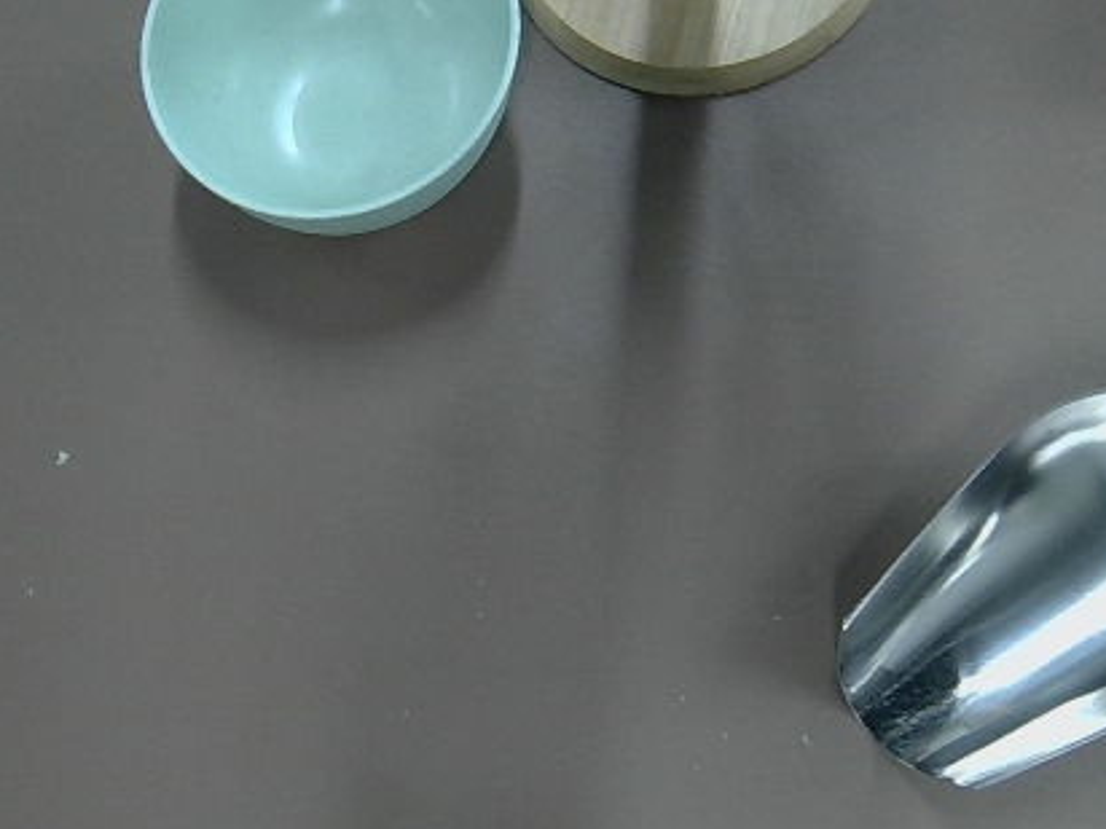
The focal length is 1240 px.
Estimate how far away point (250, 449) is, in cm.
47.1
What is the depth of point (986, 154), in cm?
45.5
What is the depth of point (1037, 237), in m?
0.448
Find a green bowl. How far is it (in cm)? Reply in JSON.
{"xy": [326, 52], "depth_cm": 48.1}
